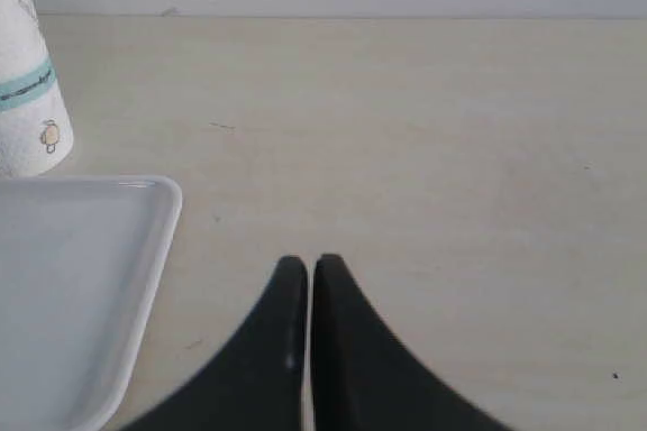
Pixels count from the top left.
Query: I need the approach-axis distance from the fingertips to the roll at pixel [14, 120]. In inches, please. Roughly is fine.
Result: 11 in
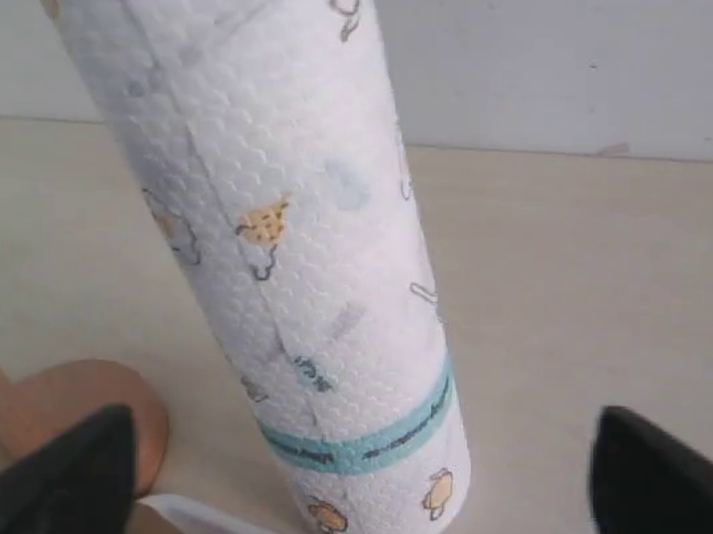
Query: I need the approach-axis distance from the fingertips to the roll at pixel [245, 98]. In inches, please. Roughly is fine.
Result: 2 in
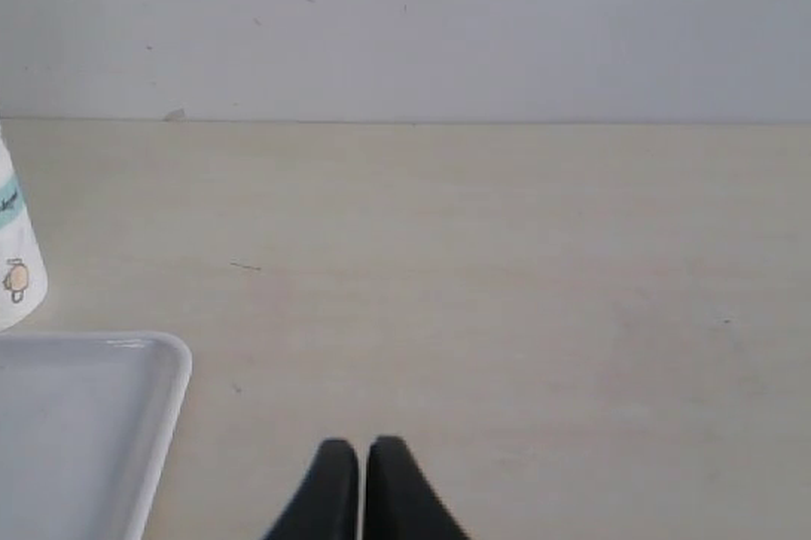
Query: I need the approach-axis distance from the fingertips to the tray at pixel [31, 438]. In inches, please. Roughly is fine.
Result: 8 in
